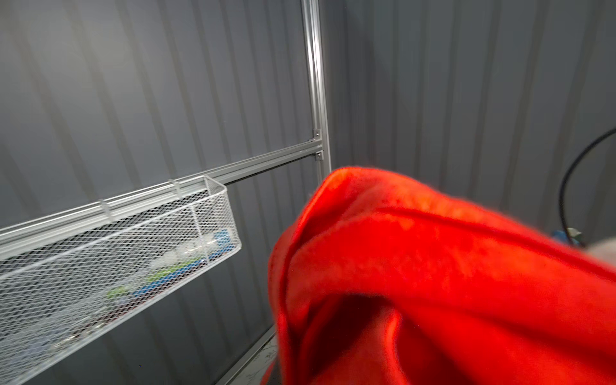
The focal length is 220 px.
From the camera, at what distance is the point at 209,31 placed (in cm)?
40.3

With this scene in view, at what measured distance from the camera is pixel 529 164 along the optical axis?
0.389m

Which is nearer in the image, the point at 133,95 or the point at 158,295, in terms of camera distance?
the point at 158,295

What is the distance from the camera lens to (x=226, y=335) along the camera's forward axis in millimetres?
542

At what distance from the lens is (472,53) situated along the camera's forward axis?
0.397 m

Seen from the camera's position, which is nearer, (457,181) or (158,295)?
(158,295)

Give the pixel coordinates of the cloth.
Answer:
(433,283)

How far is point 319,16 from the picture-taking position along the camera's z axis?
56.2 cm

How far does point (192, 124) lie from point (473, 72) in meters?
0.536

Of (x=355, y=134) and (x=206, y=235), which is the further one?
(x=355, y=134)

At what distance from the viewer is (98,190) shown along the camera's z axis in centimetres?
32.6

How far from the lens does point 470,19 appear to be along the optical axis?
1.265 ft

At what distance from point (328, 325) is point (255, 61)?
53.3 centimetres

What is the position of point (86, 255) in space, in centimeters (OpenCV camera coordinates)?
(-26.5, 7.1, 25.7)

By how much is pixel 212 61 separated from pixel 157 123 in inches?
5.98

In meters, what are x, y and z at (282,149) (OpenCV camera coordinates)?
(-0.068, -0.106, 0.569)

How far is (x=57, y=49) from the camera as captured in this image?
277 mm

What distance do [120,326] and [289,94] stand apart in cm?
56.8
